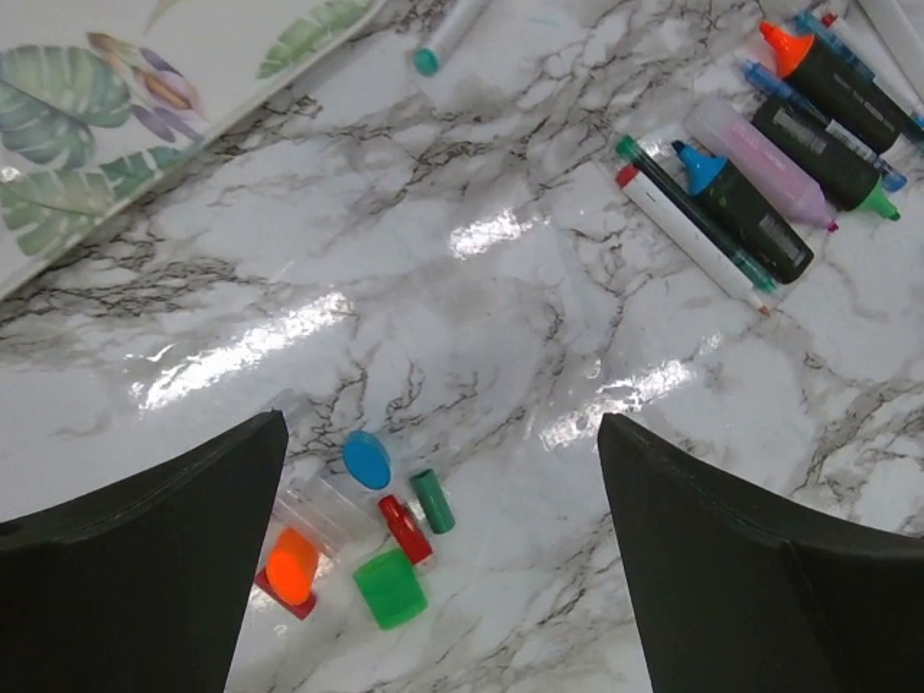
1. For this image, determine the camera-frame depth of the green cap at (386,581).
26.9 centimetres
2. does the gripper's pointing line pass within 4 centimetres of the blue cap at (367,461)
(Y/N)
N
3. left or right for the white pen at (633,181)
Right
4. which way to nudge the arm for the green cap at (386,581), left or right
Left
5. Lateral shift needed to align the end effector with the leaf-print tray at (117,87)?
Left 15.2 centimetres
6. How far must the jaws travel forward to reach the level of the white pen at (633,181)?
17.1 centimetres
